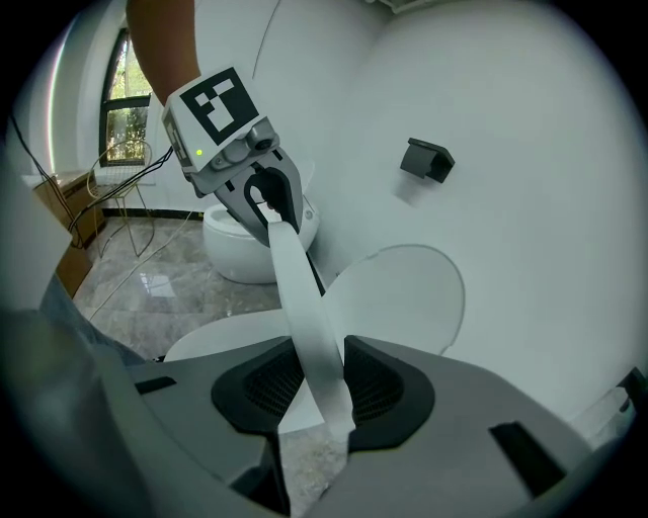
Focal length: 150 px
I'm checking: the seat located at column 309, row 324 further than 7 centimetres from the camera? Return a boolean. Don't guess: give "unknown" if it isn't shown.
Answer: true
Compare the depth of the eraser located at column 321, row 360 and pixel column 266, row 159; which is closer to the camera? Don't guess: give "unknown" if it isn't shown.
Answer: unknown
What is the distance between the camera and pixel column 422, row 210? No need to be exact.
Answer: Close to 54 centimetres.
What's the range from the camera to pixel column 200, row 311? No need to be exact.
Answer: Pixel column 200, row 311 sits about 72 centimetres away.
